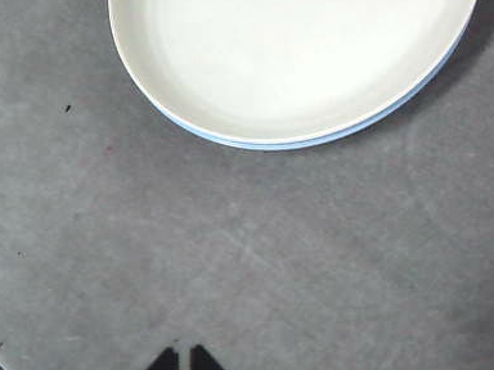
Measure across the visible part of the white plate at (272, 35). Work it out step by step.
Real span ≈ 18.7 cm
Opposite edges: (113, 34), (461, 34)
Apparent span = 461 − 113 = 348 px
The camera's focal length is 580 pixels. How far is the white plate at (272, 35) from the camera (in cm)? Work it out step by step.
Distance = focal length × real span ÷ apparent span = 580 × 18.7 ÷ 348 = 31.2 cm
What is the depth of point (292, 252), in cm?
31.6
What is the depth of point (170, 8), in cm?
36.4
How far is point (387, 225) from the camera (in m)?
0.303
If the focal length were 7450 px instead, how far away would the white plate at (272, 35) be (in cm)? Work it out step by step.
Distance = focal length × real span ÷ apparent span = 7450 × 18.7 ÷ 348 = 400.3 cm
